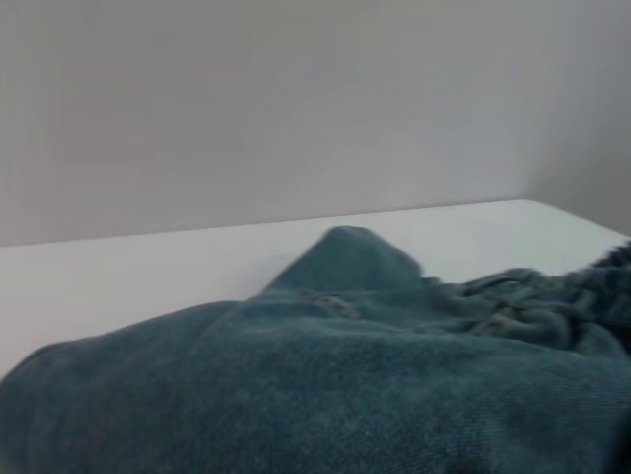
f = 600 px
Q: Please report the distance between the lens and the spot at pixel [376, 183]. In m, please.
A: 0.533 metres
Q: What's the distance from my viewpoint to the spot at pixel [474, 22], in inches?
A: 20.3 inches
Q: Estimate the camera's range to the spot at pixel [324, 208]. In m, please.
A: 0.506 metres
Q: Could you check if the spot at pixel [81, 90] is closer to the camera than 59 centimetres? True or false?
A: true
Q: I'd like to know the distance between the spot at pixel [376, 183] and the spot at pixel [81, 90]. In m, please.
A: 0.273 metres
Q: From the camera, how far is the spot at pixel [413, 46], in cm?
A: 48.4 centimetres
